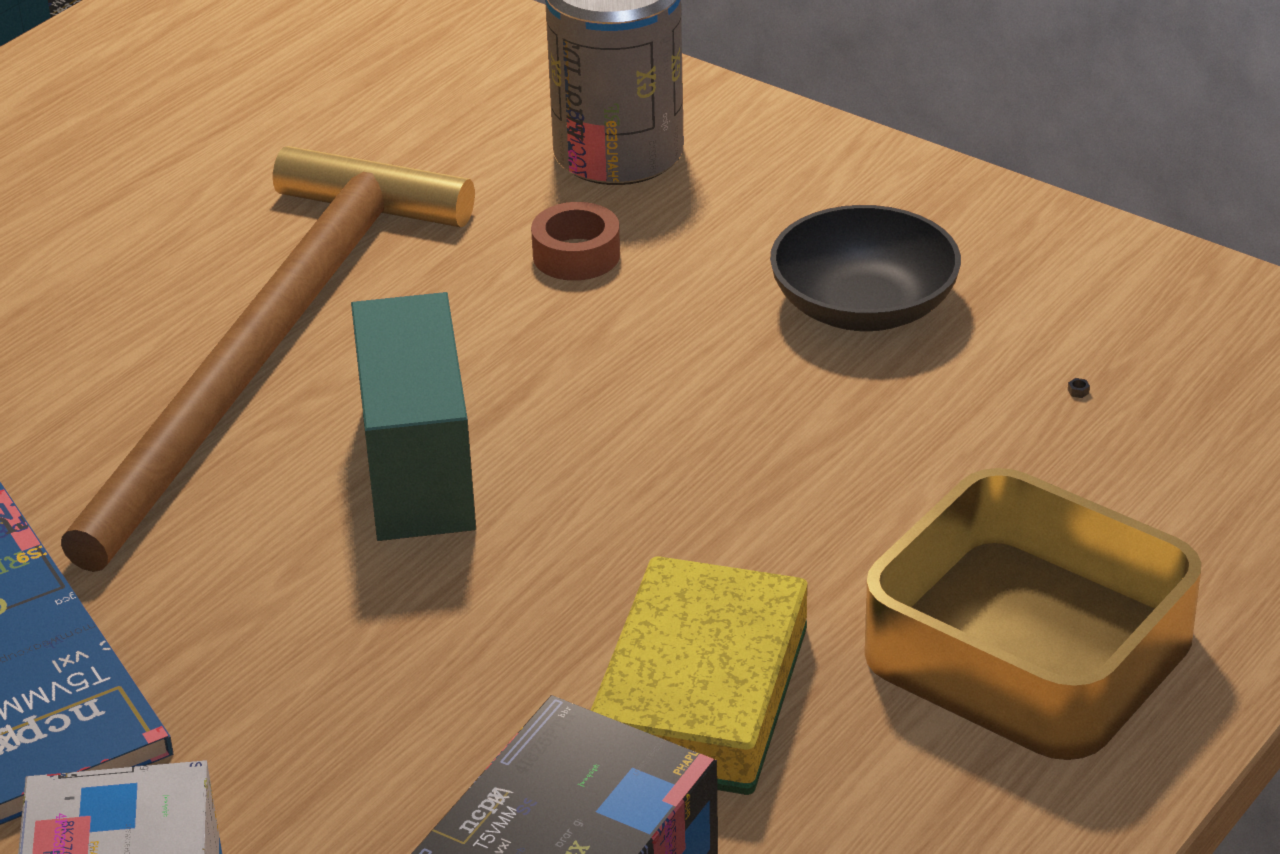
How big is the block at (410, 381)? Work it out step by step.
Real span ≈ 12.1 cm
Edge pixels: (401, 297), (428, 535)
Apparent span = sqrt((428 - 401)^2 + (535 - 297)^2) = 240 px
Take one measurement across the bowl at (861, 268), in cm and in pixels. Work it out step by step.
Real span ≈ 9.7 cm
Edge pixels: (772, 268), (959, 268)
Apparent span = 959 - 772 = 187 px
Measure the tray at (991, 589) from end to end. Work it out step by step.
Real span ≈ 13.2 cm
Edge pixels: (895, 543), (1167, 674)
Apparent span = sqrt((1167 - 895)^2 + (674 - 543)^2) = 302 px
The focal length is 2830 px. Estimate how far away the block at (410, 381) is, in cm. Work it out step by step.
Distance from the camera = focal length * real span / apparent span = 2830 * 12.1 / 240 = 142.7 cm
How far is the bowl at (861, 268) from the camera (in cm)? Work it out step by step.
Distance from the camera = focal length * real span / apparent span = 2830 * 9.7 / 187 = 146.8 cm
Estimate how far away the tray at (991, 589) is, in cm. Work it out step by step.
Distance from the camera = focal length * real span / apparent span = 2830 * 13.2 / 302 = 123.7 cm
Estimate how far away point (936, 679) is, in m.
1.232
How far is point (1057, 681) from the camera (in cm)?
118.8
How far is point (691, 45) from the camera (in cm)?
205.2
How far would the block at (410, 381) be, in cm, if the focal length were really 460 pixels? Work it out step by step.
Distance from the camera = focal length * real span / apparent span = 460 * 12.1 / 240 = 23.2 cm
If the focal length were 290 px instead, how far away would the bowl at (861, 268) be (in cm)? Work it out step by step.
Distance from the camera = focal length * real span / apparent span = 290 * 9.7 / 187 = 15.0 cm
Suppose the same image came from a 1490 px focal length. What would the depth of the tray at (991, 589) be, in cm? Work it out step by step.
Distance from the camera = focal length * real span / apparent span = 1490 * 13.2 / 302 = 65.1 cm
